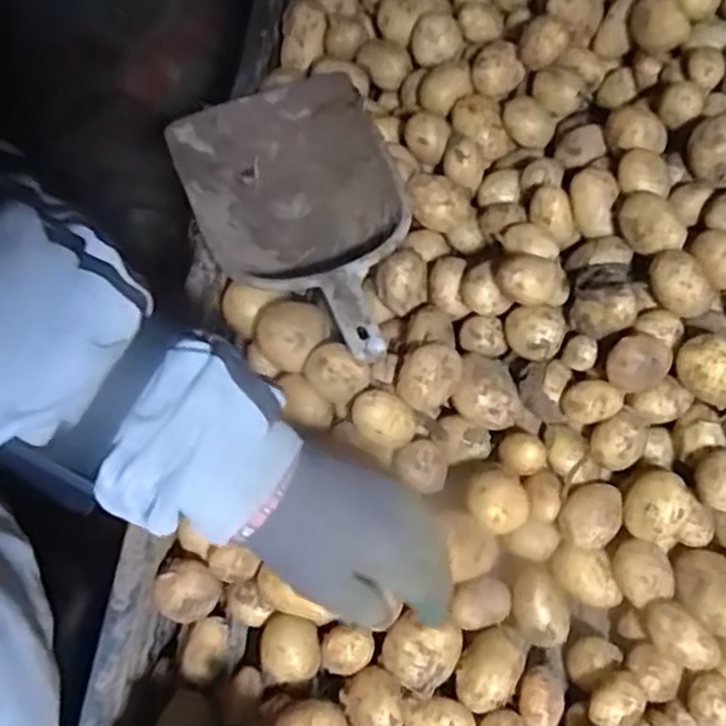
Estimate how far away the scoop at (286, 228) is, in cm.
68.3
